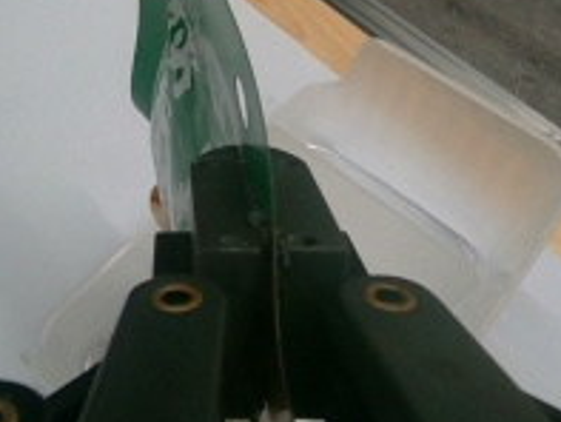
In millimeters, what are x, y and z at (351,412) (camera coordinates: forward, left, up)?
(70, -7, -21)

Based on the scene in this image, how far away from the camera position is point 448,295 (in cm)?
35.2

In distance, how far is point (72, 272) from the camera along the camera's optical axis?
34.4cm

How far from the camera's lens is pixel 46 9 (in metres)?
0.443

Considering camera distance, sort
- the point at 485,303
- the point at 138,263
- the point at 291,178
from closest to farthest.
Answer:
the point at 291,178 < the point at 138,263 < the point at 485,303

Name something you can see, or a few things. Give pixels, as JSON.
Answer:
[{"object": "clear plastic tray", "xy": [425, 186]}, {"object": "pouch", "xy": [186, 64]}]

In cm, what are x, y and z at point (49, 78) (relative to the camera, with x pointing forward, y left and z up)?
(41.1, 16.2, 9.3)

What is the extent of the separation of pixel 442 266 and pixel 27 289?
0.230 meters

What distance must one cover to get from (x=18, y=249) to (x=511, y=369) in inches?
10.81

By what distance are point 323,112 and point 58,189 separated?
167 mm

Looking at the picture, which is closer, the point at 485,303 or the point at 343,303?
the point at 343,303

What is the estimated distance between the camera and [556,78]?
4.460ft

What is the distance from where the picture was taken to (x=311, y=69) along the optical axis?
441 millimetres

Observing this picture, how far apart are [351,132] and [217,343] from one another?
1.005ft

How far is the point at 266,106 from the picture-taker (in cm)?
42.1

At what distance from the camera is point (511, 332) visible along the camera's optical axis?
0.353m

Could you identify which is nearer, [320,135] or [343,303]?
[343,303]

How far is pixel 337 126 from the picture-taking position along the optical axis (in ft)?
1.193
